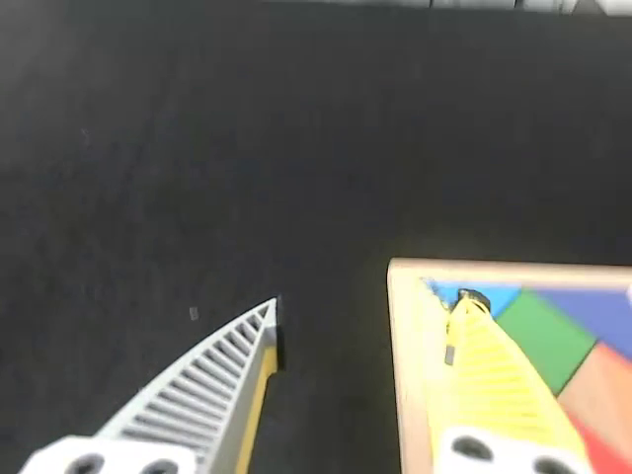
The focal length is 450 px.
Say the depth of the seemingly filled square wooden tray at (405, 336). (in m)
~0.191 metres
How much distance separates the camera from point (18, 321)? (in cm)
~19.4 centimetres
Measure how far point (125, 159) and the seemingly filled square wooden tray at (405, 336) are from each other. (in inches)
~7.0 inches
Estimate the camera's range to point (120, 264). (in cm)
~21.2 centimetres
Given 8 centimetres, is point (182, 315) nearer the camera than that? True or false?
false
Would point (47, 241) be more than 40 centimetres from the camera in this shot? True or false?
false
